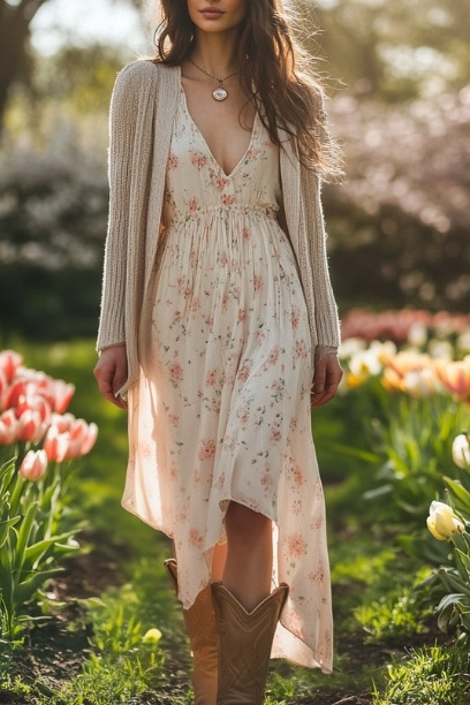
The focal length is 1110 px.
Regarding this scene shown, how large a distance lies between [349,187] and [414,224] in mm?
946

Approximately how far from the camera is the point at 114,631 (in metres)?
3.70

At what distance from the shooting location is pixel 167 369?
3.07 meters

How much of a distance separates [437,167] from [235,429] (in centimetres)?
929

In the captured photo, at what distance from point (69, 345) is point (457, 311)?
4.26m

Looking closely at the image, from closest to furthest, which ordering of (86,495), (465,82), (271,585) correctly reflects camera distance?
(271,585) → (86,495) → (465,82)

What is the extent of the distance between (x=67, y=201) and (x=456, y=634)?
32.2 ft

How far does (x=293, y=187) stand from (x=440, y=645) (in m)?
1.46

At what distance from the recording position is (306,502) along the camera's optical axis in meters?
3.04

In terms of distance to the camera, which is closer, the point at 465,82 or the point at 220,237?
the point at 220,237

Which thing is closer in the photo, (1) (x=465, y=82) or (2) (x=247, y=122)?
(2) (x=247, y=122)

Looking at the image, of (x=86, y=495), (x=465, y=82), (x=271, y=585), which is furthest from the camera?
(x=465, y=82)

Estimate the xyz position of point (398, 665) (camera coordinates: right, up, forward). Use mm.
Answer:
(476, -914, 3267)

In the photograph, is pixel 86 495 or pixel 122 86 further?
pixel 86 495

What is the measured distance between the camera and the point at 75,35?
16355 millimetres

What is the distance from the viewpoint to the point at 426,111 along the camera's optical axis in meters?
12.9

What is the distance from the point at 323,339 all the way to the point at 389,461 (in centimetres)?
215

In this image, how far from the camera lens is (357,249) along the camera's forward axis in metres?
13.7

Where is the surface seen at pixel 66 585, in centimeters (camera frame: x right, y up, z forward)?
(-64, -88, 421)

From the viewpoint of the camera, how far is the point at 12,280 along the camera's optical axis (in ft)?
38.5

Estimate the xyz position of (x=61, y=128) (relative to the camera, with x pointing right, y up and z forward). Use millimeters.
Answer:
(-2126, 2747, 13586)

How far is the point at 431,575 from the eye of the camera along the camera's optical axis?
384 cm

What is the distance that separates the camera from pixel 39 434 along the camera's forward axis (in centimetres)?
370
